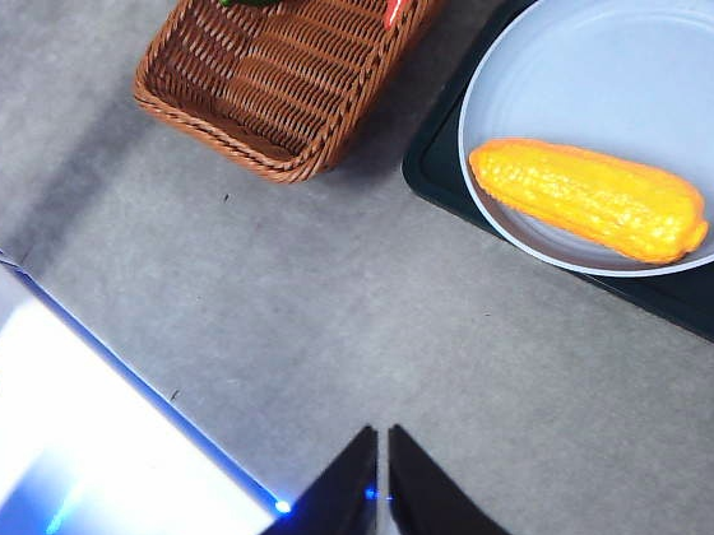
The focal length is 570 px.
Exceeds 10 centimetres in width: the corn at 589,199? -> Nope
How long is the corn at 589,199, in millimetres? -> Roughly 137 millimetres at its longest.
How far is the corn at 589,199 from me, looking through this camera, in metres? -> 0.31 metres from the camera.
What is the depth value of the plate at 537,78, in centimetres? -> Close to 38 centimetres.
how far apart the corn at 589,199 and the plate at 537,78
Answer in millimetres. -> About 116 millimetres apart.
